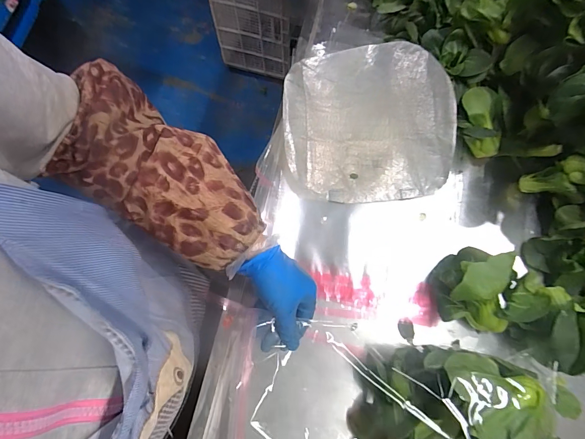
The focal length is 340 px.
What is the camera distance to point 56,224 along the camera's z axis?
19.3cm

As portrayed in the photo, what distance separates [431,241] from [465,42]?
0.985 ft

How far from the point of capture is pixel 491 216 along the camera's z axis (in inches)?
19.74

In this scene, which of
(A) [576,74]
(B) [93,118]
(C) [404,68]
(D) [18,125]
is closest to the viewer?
(D) [18,125]

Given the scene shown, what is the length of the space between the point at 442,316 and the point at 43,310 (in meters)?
0.404

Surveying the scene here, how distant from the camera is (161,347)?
1.078ft

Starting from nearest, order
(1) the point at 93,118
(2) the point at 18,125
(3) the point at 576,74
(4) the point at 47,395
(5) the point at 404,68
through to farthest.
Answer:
(4) the point at 47,395, (2) the point at 18,125, (1) the point at 93,118, (3) the point at 576,74, (5) the point at 404,68

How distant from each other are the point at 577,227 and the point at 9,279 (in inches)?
21.50

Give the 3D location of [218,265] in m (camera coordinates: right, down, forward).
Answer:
(-0.073, 0.046, 0.341)

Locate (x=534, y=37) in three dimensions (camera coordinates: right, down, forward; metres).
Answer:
(0.325, -0.245, 0.461)

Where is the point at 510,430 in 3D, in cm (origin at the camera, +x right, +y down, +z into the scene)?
(20.6, 20.0, 32.5)

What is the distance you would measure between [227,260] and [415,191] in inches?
11.92

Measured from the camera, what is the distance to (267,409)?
1.181ft

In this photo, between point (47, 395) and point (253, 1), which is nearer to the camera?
point (47, 395)

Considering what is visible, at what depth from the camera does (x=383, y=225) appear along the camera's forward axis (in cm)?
48.8

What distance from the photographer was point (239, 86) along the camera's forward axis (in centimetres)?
155.6

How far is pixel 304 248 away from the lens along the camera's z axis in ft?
1.558

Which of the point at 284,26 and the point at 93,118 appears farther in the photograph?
the point at 284,26

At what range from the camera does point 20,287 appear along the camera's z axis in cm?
16.5

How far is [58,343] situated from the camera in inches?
7.41

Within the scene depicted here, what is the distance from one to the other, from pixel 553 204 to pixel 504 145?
10.6 centimetres

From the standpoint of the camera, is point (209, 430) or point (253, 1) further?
point (253, 1)

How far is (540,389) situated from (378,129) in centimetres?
37.9
